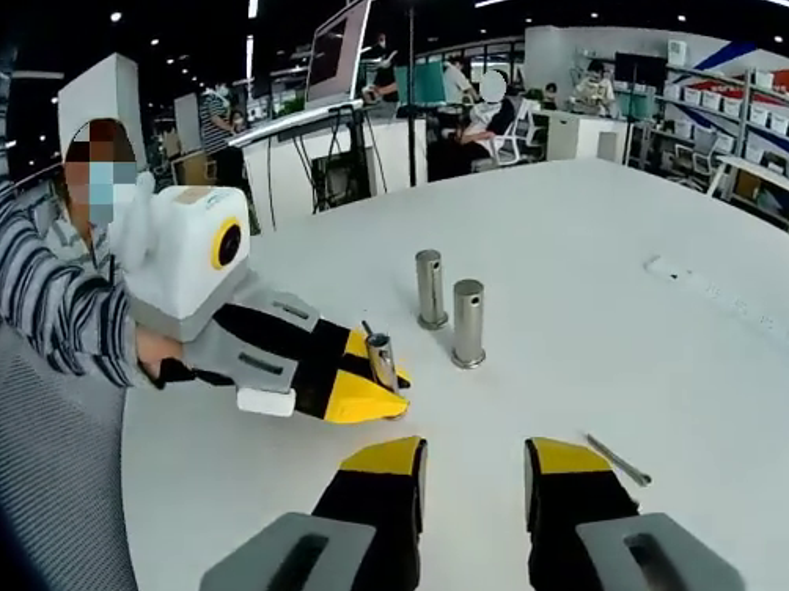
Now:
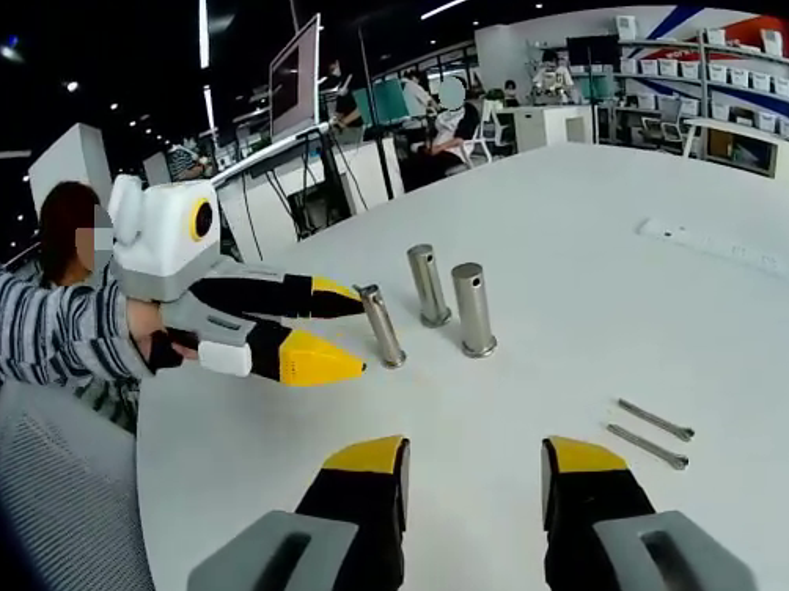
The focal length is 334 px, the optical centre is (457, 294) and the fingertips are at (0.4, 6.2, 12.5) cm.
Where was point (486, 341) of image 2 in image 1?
[475, 354]
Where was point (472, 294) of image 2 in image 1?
[469, 311]
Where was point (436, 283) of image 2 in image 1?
[438, 289]
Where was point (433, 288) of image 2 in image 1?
[434, 294]
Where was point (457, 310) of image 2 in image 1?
[454, 320]
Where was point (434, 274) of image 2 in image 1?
[438, 280]
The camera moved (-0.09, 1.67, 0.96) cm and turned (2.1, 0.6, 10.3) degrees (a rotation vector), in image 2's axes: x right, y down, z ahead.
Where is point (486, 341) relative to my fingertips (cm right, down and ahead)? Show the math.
Match in image 1: (475, 354)
Lens distortion: small
With the camera's turn undone = (475, 354) rotated by (-2.1, -0.6, -10.3) degrees = (483, 363)
Parallax in y = 363 - 341 = 22 px
Pixels from centre = 363 - 294 = 69 px
Depth = (focal length * move down - pixels from centre * move ahead) / parallax = (334 * 1.67 - 69 * 0.96) / 22 = (557.78 - 66.24) / 22 = 491.54 / 22 = 22.3 cm
Right of the camera = (x - centre x) * depth / focal length = (486 - 457) * 22.3 / 334 = 1.9 cm
Down from the camera = (y - centre y) * depth / focal length = (341 - 294) * 22.3 / 334 = 3.1 cm
Offset = (right, down, depth) - fingertips = (1.9, 3.1, 22.3) - (0.4, 6.2, 12.5) = (1.5, -3.1, 9.8) cm
Between the fingers? no
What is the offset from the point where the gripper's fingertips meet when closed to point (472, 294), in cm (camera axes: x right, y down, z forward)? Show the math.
Match in image 1: (469, 311)
Lens distortion: small
With the camera's turn undone = (469, 311) rotated by (-2.1, -0.6, -10.3) degrees = (469, 321)
Parallax in y = 321 - 294 = 27 px
Pixels from centre = 321 - 294 = 27 px
Depth = (focal length * move down - pixels from centre * move ahead) / parallax = (334 * 1.67 - 27 * 0.96) / 27 = (557.78 - 25.92) / 27 = 531.86 / 27 = 19.7 cm
Right of the camera = (x - centre x) * depth / focal length = (472 - 457) * 19.7 / 334 = 0.9 cm
Down from the camera = (y - centre y) * depth / focal length = (294 - 294) * 19.7 / 334 = 0.0 cm
Offset = (right, down, depth) - fingertips = (0.9, 0.0, 19.7) - (0.4, 6.2, 12.5) = (0.5, -6.2, 7.2) cm
Between the fingers? no
